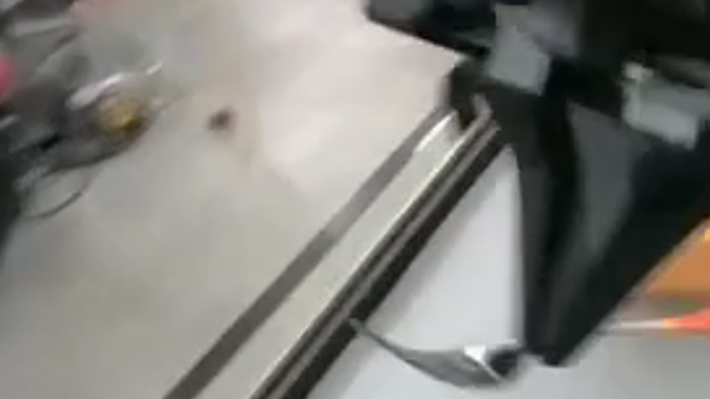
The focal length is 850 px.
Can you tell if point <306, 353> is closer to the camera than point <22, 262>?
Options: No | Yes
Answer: Yes
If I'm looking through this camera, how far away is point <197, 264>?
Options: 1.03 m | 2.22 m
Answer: 2.22 m
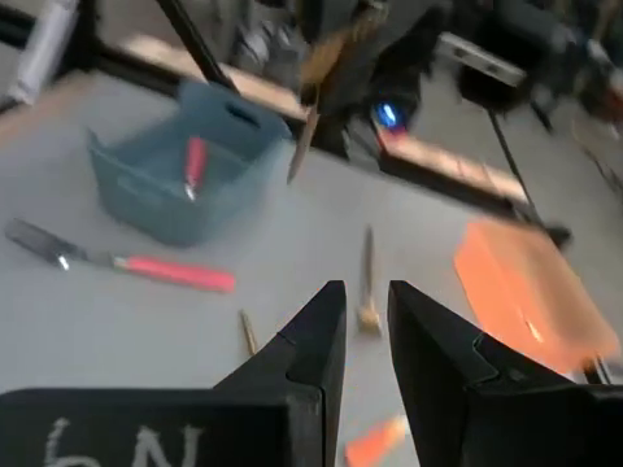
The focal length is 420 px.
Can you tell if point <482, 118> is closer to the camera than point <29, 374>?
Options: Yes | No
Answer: No
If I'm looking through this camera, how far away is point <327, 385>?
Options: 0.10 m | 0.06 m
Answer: 0.06 m
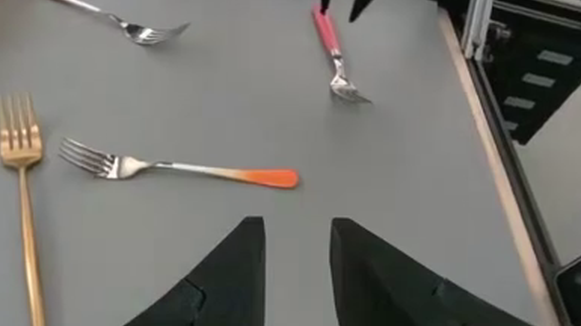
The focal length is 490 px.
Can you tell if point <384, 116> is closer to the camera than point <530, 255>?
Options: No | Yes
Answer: No
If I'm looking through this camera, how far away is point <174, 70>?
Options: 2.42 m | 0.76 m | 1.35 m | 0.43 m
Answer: 0.43 m
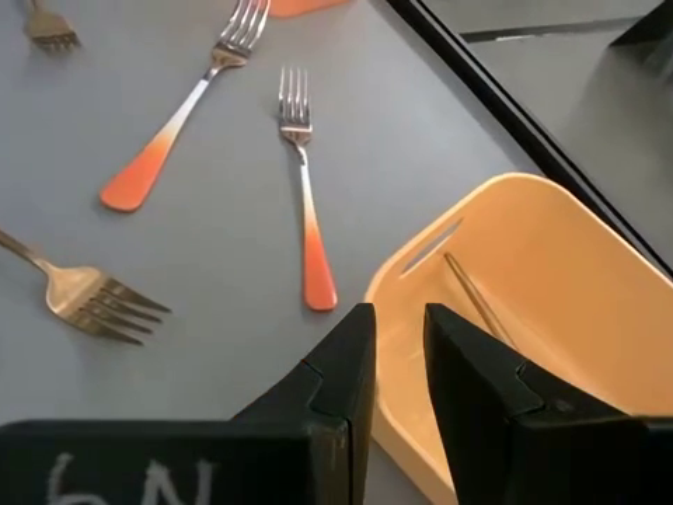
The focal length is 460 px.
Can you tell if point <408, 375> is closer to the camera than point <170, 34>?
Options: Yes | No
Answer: Yes
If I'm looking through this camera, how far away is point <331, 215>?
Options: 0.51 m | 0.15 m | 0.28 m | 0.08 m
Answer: 0.28 m
